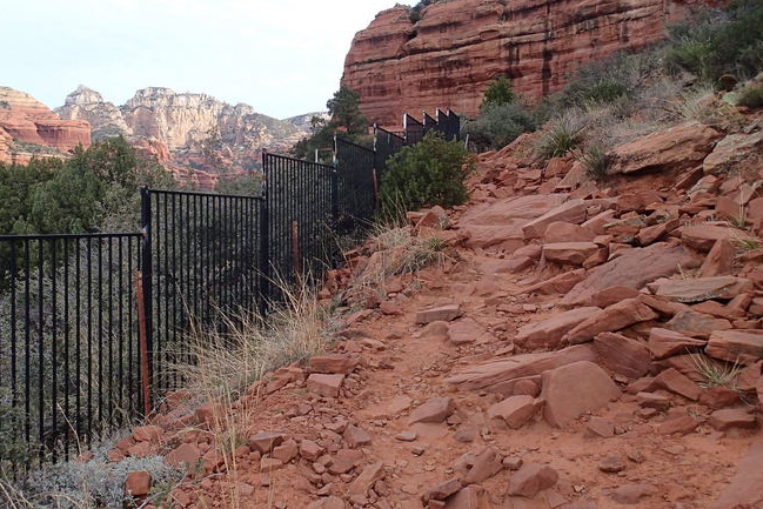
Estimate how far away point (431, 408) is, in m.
3.463
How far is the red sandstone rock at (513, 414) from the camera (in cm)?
318.0
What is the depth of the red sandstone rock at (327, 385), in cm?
396.9
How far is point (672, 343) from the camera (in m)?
3.131
